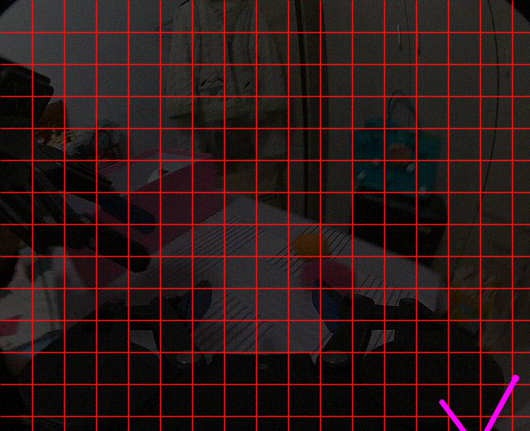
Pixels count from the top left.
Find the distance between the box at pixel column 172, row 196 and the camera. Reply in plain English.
From the viewpoint of this photo, the box at pixel column 172, row 196 is 36.8 cm away.

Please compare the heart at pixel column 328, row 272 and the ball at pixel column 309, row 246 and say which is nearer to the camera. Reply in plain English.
Of the ball at pixel column 309, row 246 and the heart at pixel column 328, row 272, the one nearer the lens is the heart.

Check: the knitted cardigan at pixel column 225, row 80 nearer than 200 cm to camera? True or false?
true

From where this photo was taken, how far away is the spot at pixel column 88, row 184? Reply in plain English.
The depth of the spot at pixel column 88, row 184 is 17.0 cm.

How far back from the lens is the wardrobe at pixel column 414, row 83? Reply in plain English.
The distance between the lens and the wardrobe at pixel column 414, row 83 is 64.4 cm.

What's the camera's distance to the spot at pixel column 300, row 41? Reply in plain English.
In camera coordinates, the spot at pixel column 300, row 41 has a depth of 65.0 cm.

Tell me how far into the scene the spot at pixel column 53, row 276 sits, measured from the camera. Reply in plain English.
Along the camera's viewing axis, the spot at pixel column 53, row 276 is 31.4 cm out.

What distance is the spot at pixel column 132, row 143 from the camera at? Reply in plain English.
The spot at pixel column 132, row 143 has a depth from the camera of 133.9 cm.

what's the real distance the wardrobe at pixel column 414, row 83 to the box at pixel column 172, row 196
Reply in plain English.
Between the wardrobe at pixel column 414, row 83 and the box at pixel column 172, row 196, the distance is 88.7 cm.

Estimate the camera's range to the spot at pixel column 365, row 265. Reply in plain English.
Relative to the camera, the spot at pixel column 365, row 265 sits at a depth of 31.6 cm.

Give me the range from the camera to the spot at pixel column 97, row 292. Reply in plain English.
From where the picture was taken, the spot at pixel column 97, row 292 is about 29.0 cm away.

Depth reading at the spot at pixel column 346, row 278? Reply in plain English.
From the lens, the spot at pixel column 346, row 278 is about 25.9 cm away.

